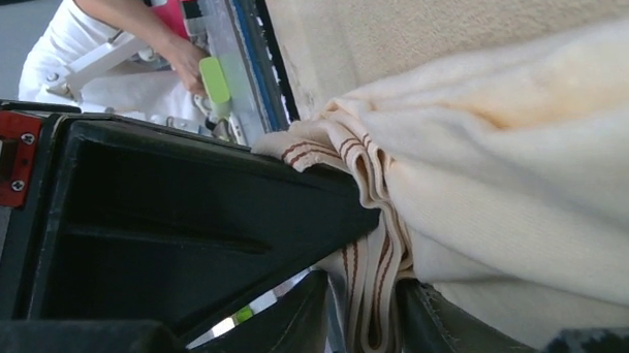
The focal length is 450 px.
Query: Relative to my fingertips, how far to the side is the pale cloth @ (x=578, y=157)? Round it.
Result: Probably 3 cm right.
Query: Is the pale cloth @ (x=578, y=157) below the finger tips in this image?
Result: No.
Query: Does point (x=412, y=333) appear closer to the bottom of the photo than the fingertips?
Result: Yes.
